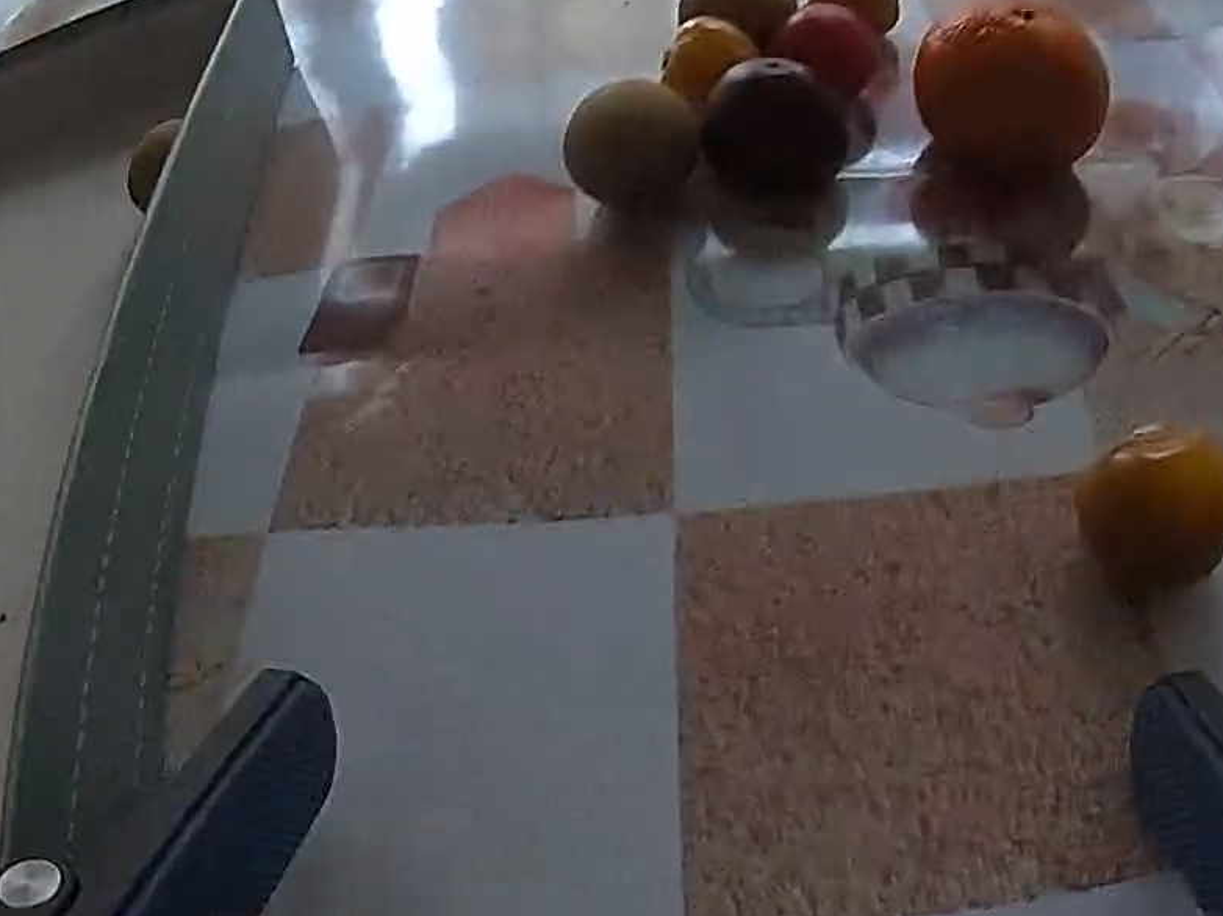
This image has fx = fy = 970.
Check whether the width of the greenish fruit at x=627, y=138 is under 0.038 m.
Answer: Yes.
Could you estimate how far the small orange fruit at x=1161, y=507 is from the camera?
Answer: Approx. 11.7 cm.
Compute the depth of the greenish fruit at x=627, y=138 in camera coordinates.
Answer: Approx. 17.5 cm.
